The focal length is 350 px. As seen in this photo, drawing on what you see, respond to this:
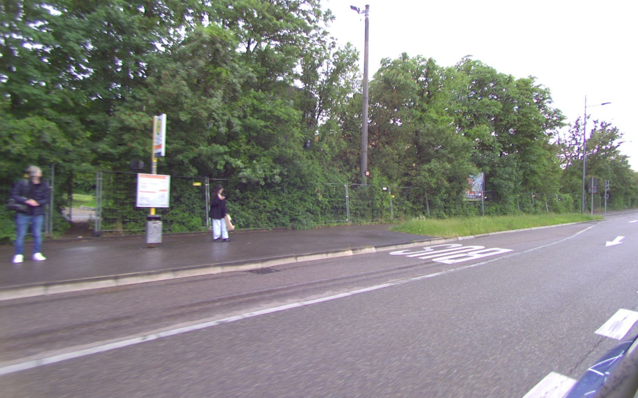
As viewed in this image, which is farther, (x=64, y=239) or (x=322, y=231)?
(x=322, y=231)

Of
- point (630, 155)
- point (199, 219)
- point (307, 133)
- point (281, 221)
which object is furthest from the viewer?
point (630, 155)

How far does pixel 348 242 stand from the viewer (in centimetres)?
1107

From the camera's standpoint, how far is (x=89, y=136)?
12.6 metres

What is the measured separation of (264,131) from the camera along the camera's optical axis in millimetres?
13401

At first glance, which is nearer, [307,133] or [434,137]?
[307,133]

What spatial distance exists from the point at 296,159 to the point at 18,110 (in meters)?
9.14

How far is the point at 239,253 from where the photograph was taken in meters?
8.57

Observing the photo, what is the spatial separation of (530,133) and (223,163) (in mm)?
29171

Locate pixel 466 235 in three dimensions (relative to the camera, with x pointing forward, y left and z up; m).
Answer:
(14.33, -6.03, -1.42)

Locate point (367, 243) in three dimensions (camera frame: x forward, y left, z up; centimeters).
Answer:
(1064, -148, -132)

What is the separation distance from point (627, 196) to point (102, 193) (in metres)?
73.9

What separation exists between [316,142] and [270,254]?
9.96m

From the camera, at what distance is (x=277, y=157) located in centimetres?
1480

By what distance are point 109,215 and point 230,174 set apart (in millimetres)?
4358

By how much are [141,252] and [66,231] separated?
480cm

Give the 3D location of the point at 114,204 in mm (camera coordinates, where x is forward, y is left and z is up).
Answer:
(11408, 6687, -171)

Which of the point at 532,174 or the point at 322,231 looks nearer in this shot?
the point at 322,231

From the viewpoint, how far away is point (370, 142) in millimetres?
22091

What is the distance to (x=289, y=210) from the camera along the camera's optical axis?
15.0 meters

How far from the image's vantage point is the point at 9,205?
23.0 feet

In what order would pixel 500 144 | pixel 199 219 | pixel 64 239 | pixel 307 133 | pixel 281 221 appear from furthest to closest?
1. pixel 500 144
2. pixel 307 133
3. pixel 281 221
4. pixel 199 219
5. pixel 64 239

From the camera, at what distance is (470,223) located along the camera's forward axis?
620 inches
